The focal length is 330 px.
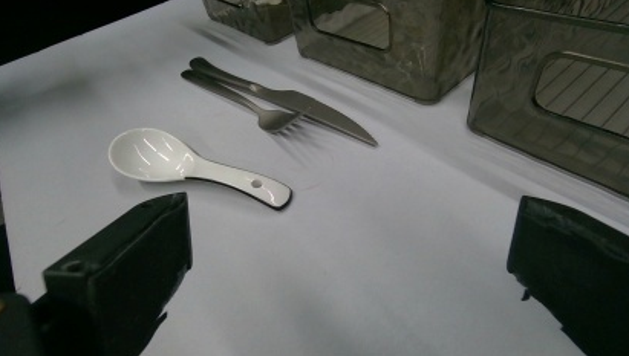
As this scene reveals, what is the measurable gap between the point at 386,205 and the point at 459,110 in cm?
9.1

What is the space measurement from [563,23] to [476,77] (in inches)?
1.90

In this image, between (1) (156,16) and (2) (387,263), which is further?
(1) (156,16)

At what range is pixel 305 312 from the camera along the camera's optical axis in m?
0.147

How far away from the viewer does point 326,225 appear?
0.177 meters

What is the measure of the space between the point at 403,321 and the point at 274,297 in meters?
0.058

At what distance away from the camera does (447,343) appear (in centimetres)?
12.8

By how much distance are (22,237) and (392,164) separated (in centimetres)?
24.3

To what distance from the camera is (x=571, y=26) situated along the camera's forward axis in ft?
0.449

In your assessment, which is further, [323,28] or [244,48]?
[244,48]

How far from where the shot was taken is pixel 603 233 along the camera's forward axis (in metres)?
0.064

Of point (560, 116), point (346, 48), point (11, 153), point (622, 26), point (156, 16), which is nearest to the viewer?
point (622, 26)

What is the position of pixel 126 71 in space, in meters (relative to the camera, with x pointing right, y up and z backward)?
(-0.210, 0.119, -0.369)

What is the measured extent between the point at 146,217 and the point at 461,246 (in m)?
0.135

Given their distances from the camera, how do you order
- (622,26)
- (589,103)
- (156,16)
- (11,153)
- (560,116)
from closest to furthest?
(622,26) → (560,116) → (589,103) → (11,153) → (156,16)

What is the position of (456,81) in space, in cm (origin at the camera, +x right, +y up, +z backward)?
(10.1, 6.8, -23.5)

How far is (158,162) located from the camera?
0.231m

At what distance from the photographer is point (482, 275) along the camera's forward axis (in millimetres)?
143

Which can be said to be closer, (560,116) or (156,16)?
(560,116)

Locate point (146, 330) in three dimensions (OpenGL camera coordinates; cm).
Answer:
(-3.5, -3.2, -6.8)

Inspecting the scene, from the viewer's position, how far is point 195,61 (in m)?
0.342

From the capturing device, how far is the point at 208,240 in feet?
0.605

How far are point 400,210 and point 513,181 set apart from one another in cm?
6.1
